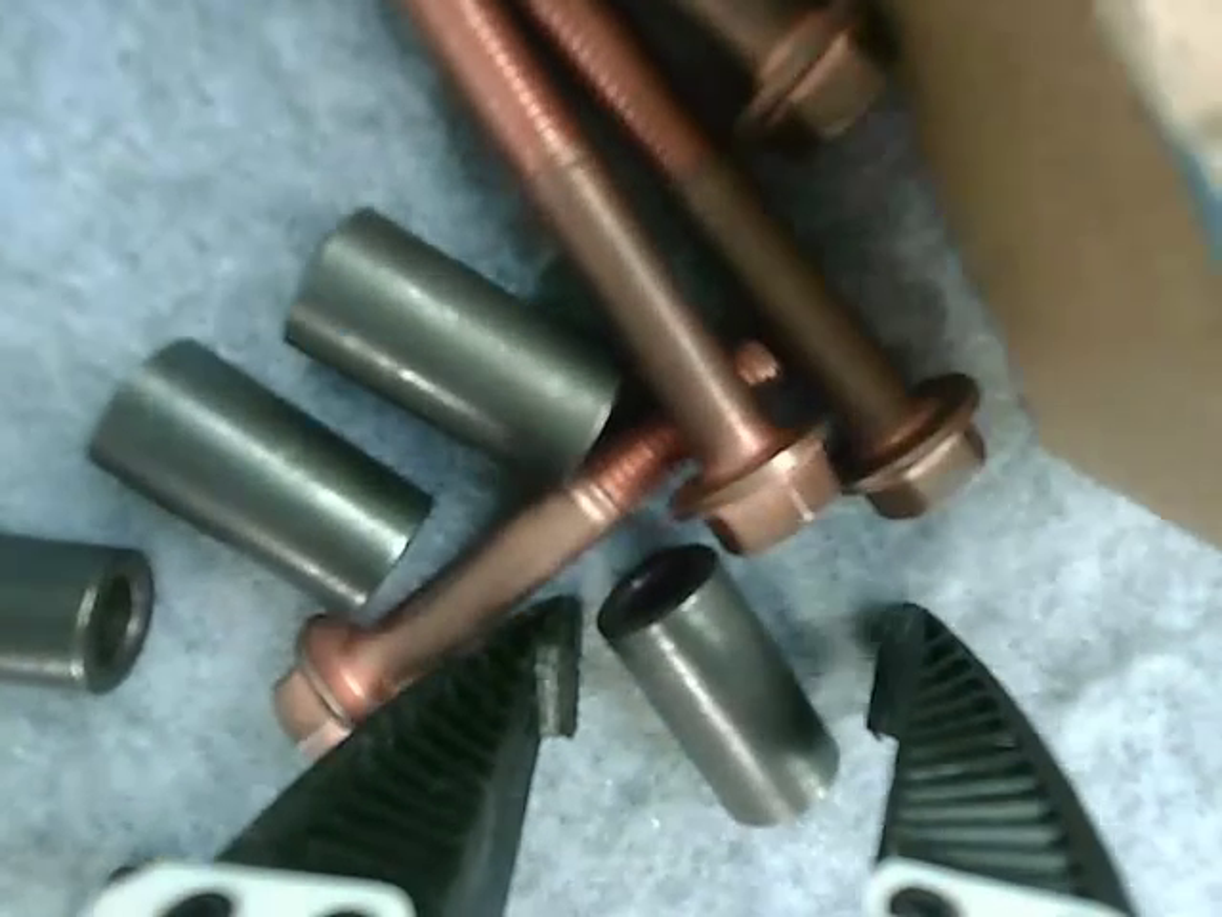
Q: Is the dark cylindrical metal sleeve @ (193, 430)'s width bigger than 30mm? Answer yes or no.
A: no
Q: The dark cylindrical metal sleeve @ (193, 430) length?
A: Around 33mm, longest side.
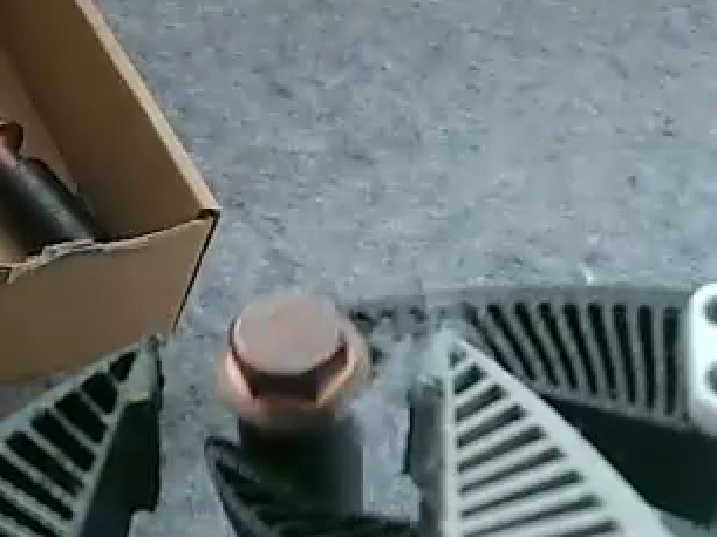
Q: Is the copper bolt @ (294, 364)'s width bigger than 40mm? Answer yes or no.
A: no
